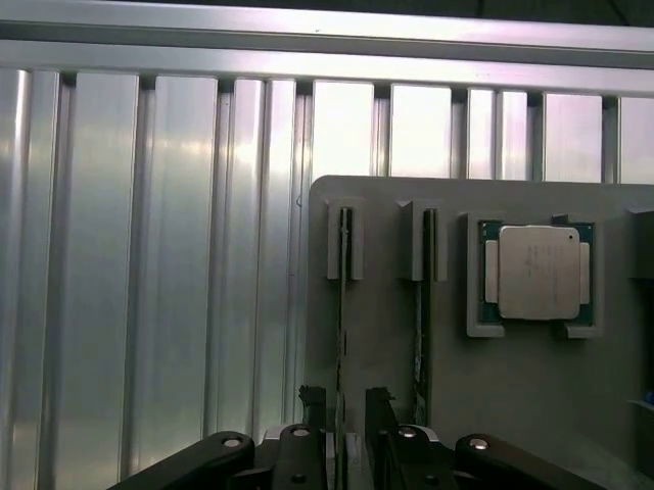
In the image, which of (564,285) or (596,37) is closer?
(564,285)

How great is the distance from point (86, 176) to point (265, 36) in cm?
11.5

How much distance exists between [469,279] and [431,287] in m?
0.028

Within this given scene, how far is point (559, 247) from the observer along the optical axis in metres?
0.182

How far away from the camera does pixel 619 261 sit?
19.7cm

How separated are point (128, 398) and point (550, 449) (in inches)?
8.18

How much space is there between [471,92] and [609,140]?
0.256 feet

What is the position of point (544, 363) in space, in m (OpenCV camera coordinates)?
(0.106, 0.056, 0.194)

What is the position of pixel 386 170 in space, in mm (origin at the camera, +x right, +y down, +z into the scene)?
(31, -40, 204)

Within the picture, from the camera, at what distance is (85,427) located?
195mm

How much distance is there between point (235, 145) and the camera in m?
0.203

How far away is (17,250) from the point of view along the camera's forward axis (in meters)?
0.197

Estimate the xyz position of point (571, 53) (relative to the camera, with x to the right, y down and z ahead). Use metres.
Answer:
(0.129, -0.103, 0.209)

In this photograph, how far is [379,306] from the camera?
0.193 m

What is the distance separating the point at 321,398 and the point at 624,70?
22.7 cm

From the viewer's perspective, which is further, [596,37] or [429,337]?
[596,37]

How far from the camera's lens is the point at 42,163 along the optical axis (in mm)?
199

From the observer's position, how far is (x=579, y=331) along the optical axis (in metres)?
0.184

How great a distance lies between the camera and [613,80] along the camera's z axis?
0.684ft

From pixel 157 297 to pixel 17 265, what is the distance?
0.233 ft

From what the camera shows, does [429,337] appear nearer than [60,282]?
Yes
